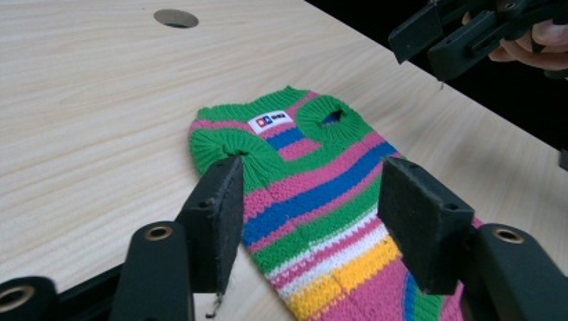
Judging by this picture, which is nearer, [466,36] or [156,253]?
[156,253]

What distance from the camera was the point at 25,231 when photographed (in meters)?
0.152

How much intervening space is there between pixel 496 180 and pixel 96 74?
0.375 metres

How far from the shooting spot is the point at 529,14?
168 millimetres

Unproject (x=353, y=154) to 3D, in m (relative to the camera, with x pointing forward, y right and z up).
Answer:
(0.244, 0.056, 0.005)

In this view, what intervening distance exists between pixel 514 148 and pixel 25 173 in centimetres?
44.5

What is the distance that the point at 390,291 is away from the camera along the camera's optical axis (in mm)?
171

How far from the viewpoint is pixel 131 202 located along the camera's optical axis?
17.7cm

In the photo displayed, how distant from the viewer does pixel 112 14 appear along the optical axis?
318 millimetres

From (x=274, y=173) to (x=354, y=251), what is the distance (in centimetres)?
7.1

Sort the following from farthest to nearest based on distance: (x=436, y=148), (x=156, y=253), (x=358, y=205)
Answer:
(x=436, y=148), (x=358, y=205), (x=156, y=253)

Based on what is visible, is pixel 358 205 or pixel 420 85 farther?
pixel 420 85

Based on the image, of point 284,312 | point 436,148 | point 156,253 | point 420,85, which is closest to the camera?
point 156,253

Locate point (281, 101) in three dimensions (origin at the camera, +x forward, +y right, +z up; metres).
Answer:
(0.273, -0.003, 0.053)

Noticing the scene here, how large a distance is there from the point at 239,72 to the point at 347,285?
8.75 inches

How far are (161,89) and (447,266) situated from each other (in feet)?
0.816

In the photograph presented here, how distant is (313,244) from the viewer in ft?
0.589

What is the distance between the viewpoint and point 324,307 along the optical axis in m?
0.155

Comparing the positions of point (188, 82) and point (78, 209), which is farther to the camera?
point (188, 82)

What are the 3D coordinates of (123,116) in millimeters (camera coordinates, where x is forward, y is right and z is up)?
(222, -119, 32)

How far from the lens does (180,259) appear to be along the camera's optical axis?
59 mm

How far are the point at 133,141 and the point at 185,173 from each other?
0.045 metres

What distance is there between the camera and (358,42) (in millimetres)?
436
